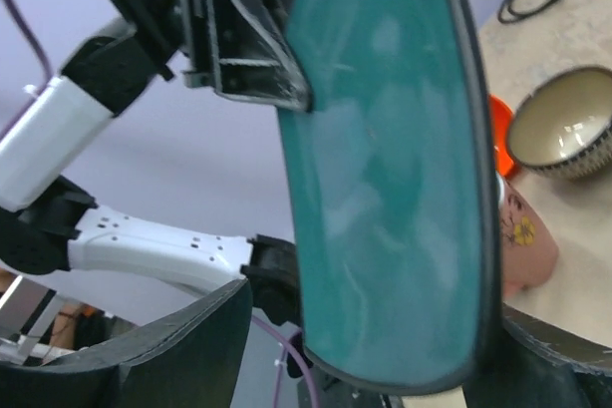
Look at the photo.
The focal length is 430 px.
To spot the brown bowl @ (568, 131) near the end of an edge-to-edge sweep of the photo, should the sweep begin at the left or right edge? Left.
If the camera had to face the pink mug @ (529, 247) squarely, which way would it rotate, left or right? Right.
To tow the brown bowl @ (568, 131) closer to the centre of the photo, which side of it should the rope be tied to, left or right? Left.
